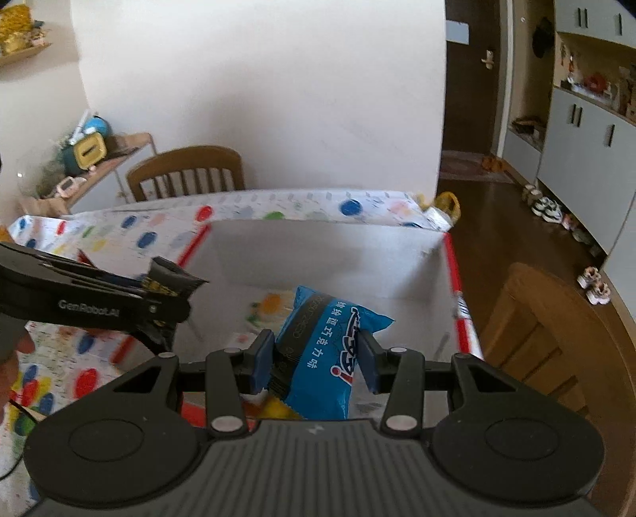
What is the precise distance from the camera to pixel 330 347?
13.4 centimetres

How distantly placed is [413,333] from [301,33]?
3.564 ft

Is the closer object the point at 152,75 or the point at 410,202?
the point at 410,202

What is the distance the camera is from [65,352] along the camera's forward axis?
0.32 meters

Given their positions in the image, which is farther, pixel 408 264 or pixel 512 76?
pixel 512 76

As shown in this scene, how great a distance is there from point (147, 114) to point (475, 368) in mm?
1466

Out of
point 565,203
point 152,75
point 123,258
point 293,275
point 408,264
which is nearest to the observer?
point 408,264

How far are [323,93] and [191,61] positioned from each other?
566 millimetres

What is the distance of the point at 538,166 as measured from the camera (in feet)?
5.81

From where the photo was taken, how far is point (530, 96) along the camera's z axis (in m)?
1.85

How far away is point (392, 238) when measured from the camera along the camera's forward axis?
30.6cm

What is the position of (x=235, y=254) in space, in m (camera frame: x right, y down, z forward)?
(-0.100, -0.014, 0.366)

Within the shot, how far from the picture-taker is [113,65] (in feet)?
2.89

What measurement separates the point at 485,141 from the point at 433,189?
1875 millimetres

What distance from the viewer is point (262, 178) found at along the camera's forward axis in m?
1.28

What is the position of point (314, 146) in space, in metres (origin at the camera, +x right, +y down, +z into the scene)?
(-0.002, -0.494, 1.168)

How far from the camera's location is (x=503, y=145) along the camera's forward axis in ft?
7.44

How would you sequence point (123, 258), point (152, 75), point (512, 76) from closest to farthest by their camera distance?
point (123, 258)
point (152, 75)
point (512, 76)

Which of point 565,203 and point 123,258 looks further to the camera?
point 565,203

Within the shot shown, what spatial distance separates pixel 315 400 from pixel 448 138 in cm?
296.3

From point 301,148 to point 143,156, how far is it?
70.0 cm

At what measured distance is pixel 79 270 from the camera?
0.550 feet

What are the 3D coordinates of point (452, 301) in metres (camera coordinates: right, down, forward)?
(0.115, 0.030, 0.227)
